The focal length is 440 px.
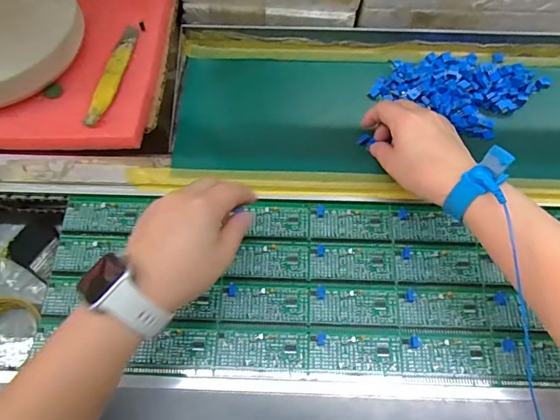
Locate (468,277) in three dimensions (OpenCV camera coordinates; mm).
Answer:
(176, 63, 409)

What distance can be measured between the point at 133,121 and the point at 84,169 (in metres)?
0.074

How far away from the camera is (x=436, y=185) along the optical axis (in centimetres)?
36.5

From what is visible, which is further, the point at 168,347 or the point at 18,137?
the point at 18,137

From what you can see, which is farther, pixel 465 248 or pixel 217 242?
pixel 465 248

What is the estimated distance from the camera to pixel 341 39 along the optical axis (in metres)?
0.505

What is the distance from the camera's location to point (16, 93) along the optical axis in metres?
0.414

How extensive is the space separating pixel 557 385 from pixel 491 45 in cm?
36.3

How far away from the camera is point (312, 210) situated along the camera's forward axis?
437 millimetres

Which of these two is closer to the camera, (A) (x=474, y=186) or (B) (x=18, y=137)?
(A) (x=474, y=186)

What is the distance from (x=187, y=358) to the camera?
379mm

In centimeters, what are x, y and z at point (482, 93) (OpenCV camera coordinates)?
(21.9, -12.5, 47.2)

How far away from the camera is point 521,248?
1.068ft

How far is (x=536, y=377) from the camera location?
0.372 meters

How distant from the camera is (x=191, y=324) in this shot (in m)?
0.391

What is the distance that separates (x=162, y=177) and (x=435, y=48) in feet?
1.123

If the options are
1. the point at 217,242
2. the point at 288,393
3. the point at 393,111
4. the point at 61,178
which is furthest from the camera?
the point at 61,178

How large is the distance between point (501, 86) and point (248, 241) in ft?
1.051

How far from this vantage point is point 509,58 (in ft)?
1.664

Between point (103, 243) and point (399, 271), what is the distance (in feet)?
0.928

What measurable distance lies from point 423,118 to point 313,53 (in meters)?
0.181

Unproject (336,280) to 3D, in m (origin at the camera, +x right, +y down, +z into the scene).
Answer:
(0.053, 0.066, 0.408)

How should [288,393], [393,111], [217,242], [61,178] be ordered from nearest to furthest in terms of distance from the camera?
1. [217,242]
2. [288,393]
3. [393,111]
4. [61,178]
